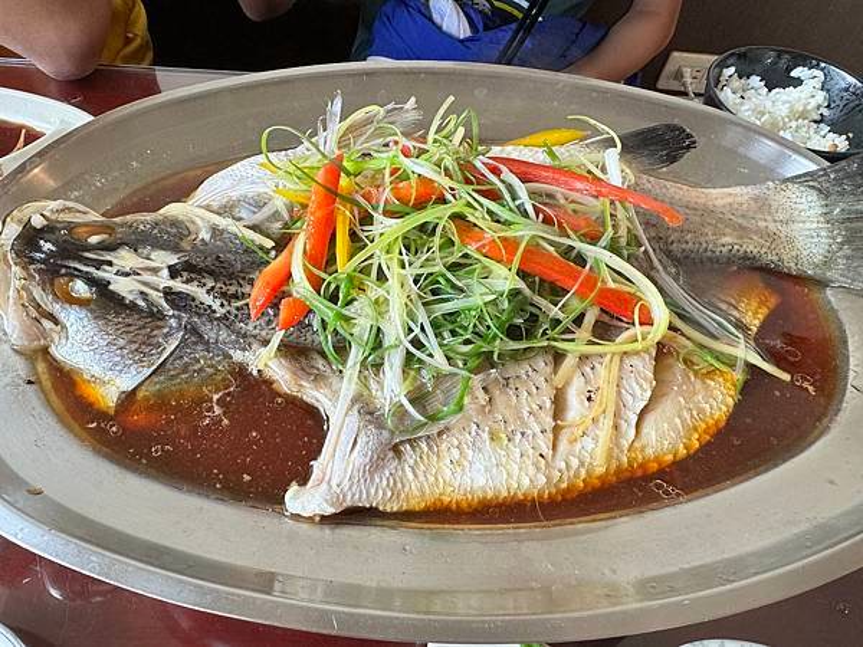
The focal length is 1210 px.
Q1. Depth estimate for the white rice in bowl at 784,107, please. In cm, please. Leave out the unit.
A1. 80.9

